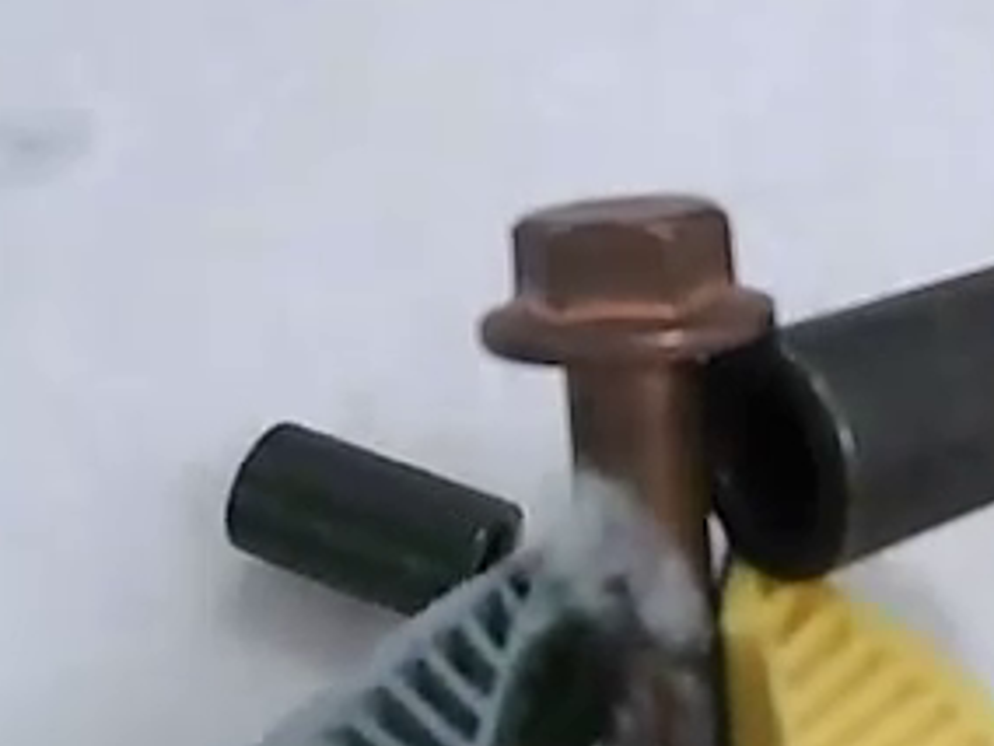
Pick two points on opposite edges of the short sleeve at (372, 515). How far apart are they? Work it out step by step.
Physical size ≈ 1.8 cm
Endpoints: (344, 594), (393, 459)
Apparent size = √((393 − 344)² + (594 − 459)²) = 144 px
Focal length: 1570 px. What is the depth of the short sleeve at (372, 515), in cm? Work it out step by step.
Distance = focal length × physical size ÷ apparent size = 1570 × 1.8 ÷ 144 = 19.6 cm
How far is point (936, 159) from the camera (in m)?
0.240
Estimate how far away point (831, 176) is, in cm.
24.1
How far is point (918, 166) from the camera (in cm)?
24.0
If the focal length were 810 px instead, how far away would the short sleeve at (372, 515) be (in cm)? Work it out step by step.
Distance = focal length × physical size ÷ apparent size = 810 × 1.8 ÷ 144 = 10.1 cm
